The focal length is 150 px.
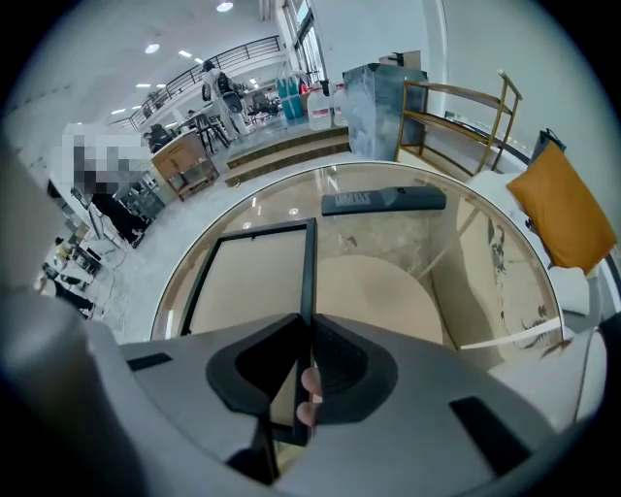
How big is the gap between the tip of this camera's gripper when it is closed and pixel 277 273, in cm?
4.3

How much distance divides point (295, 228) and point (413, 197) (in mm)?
159

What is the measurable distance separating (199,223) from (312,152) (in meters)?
1.318

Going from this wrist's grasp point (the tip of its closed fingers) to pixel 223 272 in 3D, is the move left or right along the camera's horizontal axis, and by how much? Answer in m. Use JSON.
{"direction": "left", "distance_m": 0.089}

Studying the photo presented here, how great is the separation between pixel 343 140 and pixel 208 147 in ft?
7.243

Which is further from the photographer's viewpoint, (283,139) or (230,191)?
(283,139)

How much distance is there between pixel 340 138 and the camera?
4.837 ft

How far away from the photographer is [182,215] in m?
1.378

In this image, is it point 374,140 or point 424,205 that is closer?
point 424,205

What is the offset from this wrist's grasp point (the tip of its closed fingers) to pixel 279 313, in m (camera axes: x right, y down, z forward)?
(-0.018, 0.007, 0.010)

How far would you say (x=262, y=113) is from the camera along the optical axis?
4.011 meters

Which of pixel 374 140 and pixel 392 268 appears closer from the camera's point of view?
pixel 392 268

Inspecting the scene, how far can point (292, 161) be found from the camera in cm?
140.8

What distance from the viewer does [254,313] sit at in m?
0.122

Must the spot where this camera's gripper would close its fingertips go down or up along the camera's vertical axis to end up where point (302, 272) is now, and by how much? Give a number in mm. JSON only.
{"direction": "up", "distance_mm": 27}

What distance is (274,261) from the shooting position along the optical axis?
0.461ft

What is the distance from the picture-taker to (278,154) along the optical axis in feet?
4.835

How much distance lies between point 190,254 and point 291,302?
218mm

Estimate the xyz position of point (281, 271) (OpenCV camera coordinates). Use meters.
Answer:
(-0.026, 0.026, 0.134)

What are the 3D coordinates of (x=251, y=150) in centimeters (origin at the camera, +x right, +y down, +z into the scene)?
(-70.5, -113.7, 154.8)

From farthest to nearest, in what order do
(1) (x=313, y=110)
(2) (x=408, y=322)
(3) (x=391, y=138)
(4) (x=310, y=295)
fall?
1. (1) (x=313, y=110)
2. (3) (x=391, y=138)
3. (2) (x=408, y=322)
4. (4) (x=310, y=295)

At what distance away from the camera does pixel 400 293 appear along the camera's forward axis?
0.322m

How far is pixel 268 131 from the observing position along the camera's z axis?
1.865 metres

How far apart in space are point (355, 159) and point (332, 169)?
3.998ft

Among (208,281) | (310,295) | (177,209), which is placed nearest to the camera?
(310,295)

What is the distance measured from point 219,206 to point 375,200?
144.5cm

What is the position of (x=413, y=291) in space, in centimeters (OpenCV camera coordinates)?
(26.6, 12.3, 31.5)
